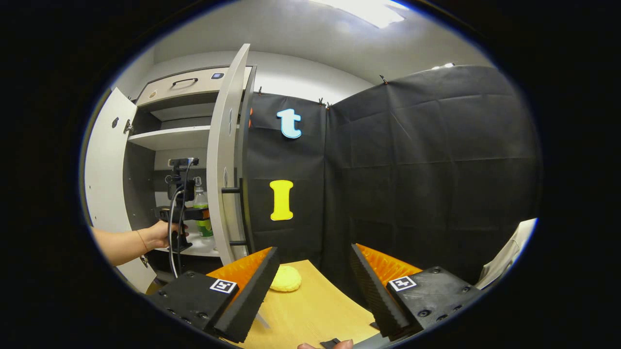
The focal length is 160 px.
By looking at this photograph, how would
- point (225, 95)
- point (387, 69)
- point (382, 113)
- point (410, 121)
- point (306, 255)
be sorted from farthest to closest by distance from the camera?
1. point (387, 69)
2. point (306, 255)
3. point (382, 113)
4. point (410, 121)
5. point (225, 95)

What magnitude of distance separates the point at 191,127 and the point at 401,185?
943 mm

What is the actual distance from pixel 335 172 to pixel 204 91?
3.474 ft

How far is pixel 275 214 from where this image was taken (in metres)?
1.11

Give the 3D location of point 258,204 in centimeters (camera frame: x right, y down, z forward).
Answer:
(-37.7, 21.8, 106.0)

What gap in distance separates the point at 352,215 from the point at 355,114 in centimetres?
83.2

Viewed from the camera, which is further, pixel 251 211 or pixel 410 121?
pixel 251 211

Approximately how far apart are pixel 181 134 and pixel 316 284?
3.186 ft

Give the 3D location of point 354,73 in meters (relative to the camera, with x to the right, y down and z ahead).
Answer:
(1.052, -2.846, 2.837)

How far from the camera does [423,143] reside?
59.7 cm

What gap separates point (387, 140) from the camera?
0.80 meters

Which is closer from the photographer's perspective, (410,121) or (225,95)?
(225,95)

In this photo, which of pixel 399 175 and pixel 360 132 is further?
pixel 360 132

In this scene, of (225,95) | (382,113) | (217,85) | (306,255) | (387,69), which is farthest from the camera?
(387,69)

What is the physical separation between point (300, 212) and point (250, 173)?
514 mm

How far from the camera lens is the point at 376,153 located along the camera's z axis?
867 mm

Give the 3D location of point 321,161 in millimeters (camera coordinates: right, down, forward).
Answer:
(89, -167, 1326)

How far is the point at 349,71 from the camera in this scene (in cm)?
273.6

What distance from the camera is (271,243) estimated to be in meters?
1.08

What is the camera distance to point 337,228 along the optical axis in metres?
1.14

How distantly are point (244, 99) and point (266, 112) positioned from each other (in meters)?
0.79

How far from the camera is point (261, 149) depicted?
109.6cm

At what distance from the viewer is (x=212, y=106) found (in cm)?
50.2
